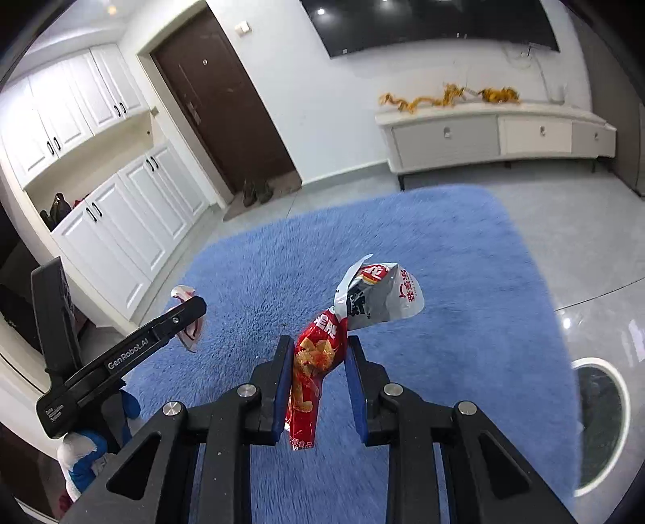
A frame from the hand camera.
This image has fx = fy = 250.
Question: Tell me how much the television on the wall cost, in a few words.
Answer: Can't tell from the photo.

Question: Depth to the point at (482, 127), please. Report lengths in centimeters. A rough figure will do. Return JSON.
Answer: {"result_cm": 87}

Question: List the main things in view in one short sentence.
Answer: There is a blue rug, a crumpled red and white wrapper, a black gripper, white cabinets, a brown door, a low console, a wall-mounted TV and a round bin.

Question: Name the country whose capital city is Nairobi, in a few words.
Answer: Kenya.

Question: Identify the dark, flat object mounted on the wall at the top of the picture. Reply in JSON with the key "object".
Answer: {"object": "television"}

